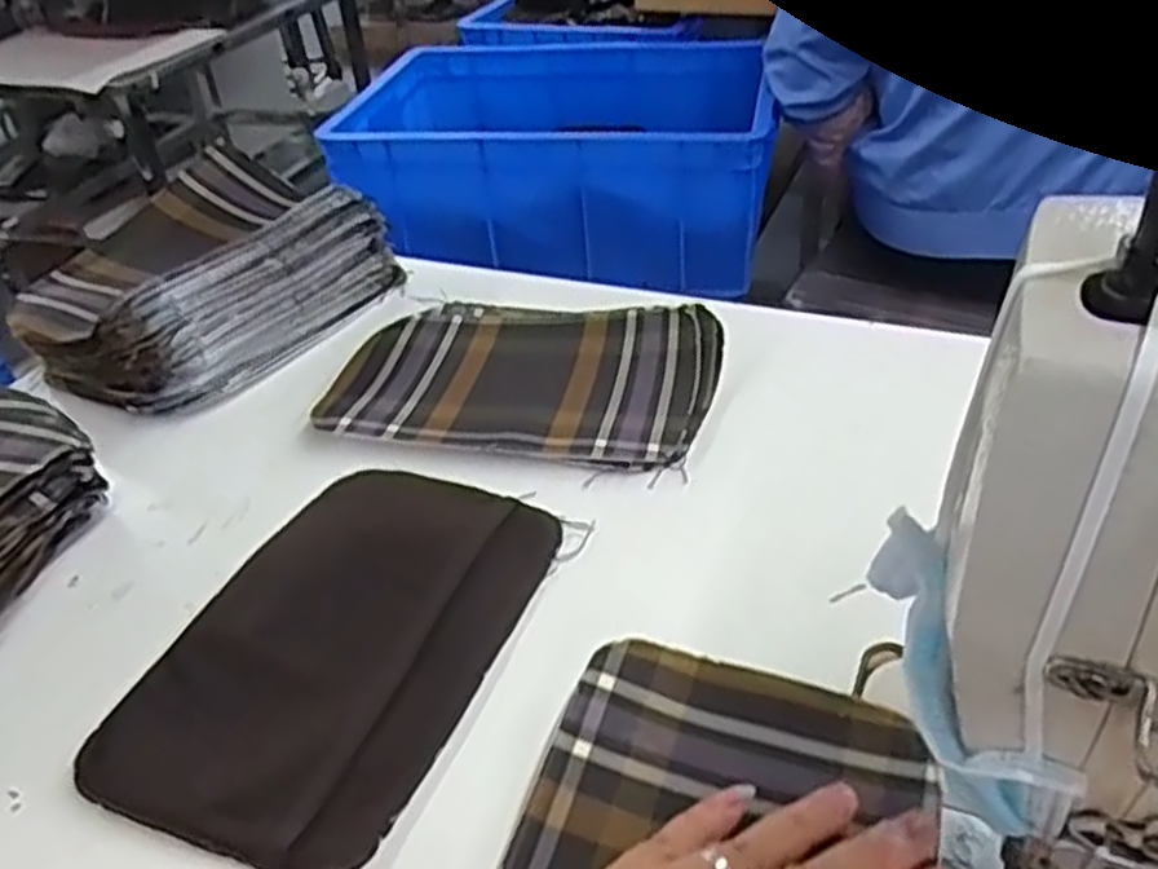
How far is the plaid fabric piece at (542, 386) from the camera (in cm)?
54.7
